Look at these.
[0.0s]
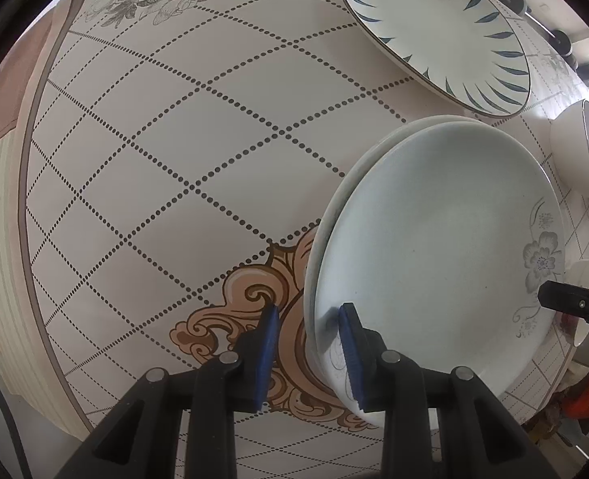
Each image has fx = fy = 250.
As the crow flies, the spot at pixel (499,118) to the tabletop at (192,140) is 0.213 metres.
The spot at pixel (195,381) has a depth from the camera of 0.069 metres.
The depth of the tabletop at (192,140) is 0.121 metres.
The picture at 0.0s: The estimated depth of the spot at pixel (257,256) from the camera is 0.131 metres.
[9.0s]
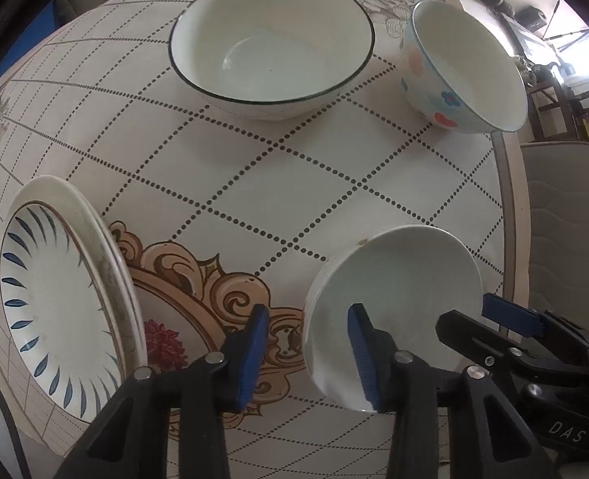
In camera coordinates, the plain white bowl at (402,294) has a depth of 0.143 metres.
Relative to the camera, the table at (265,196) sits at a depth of 0.160 metres.
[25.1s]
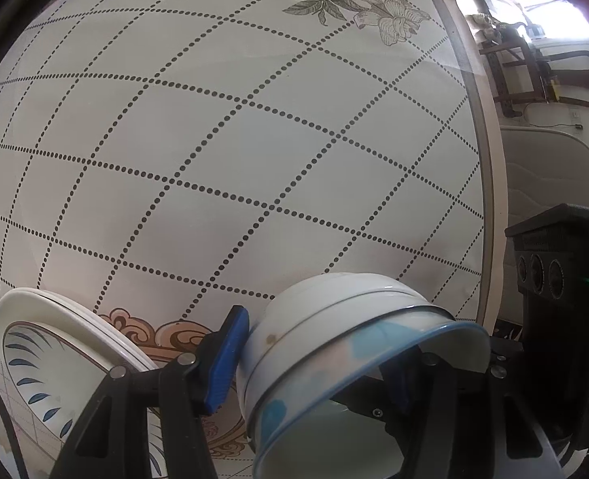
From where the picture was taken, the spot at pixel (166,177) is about 0.129 metres away.
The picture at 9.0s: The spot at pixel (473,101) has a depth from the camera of 0.167 metres.
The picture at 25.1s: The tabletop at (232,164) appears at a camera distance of 0.137 metres.
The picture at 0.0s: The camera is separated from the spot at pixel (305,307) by 0.109 metres.
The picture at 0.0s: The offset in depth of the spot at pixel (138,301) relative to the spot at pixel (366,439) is -0.024 metres.
